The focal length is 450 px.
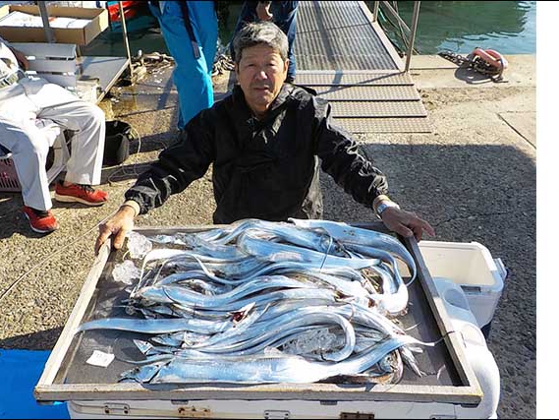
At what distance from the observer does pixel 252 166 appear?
2.74 metres

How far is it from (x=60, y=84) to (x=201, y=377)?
173 inches

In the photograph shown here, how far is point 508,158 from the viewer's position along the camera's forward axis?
5.04 metres

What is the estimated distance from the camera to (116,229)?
2177 millimetres

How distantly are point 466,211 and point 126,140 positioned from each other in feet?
11.4

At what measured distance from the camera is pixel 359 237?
2.18 metres

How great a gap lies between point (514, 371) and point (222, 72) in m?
5.66

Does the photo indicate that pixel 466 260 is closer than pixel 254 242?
No

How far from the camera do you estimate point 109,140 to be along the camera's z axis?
184 inches

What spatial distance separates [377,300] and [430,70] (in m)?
6.47

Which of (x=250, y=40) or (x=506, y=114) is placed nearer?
(x=250, y=40)

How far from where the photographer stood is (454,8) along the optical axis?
16733 mm

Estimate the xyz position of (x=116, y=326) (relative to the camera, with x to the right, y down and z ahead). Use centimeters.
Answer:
(-64, 45, 175)

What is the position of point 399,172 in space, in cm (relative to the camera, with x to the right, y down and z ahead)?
(124, -39, 477)

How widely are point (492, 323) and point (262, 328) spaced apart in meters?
2.09

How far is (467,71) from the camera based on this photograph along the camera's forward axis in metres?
7.39

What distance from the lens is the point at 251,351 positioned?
5.33 ft

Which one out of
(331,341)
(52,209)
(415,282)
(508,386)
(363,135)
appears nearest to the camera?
(331,341)

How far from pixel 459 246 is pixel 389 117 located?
3.20 metres

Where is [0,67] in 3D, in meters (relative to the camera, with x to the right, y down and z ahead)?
(-2.50, -1.28, 3.97)

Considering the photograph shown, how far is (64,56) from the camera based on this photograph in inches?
185

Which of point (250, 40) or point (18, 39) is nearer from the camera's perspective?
point (250, 40)

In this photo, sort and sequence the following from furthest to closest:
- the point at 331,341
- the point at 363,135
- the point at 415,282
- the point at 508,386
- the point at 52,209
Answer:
the point at 363,135 > the point at 52,209 > the point at 508,386 > the point at 415,282 > the point at 331,341
